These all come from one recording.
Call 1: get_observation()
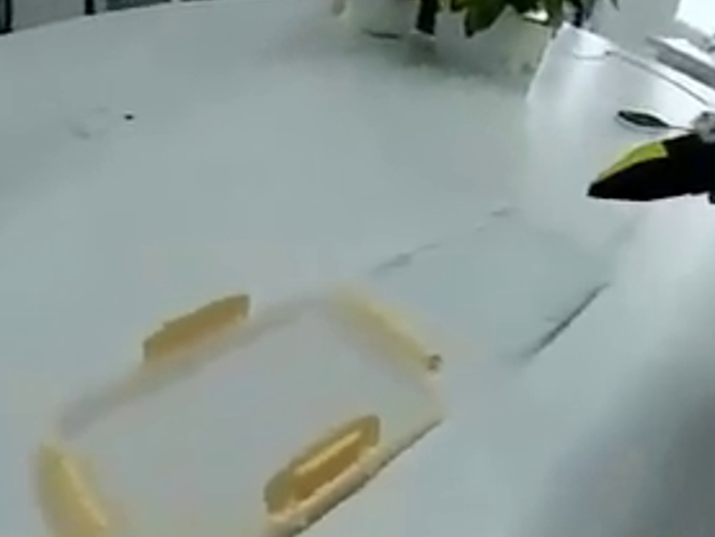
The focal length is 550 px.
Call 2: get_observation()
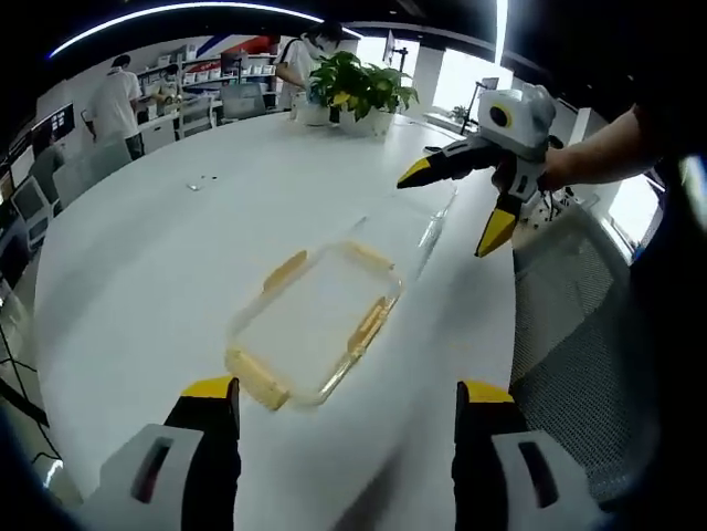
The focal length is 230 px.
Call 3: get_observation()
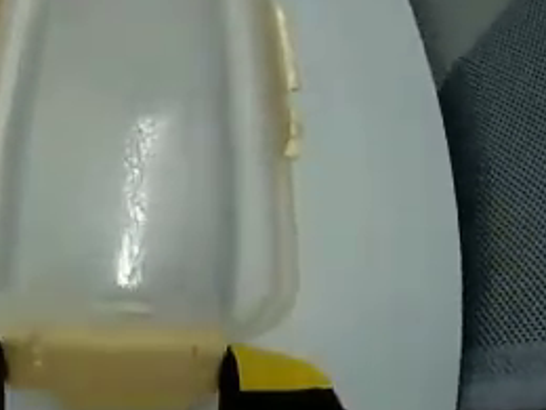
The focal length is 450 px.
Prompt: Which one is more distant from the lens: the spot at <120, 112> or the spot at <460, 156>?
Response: The spot at <460, 156>.

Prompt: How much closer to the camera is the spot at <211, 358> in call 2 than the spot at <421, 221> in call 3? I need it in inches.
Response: 3.3 inches.

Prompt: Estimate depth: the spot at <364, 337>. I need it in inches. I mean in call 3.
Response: 8.9 inches.

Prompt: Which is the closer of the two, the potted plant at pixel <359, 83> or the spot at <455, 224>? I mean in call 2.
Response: The spot at <455, 224>.

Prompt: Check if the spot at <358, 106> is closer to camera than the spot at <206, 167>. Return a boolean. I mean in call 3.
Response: False

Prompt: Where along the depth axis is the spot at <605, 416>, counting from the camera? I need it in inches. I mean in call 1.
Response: 11.0 inches.

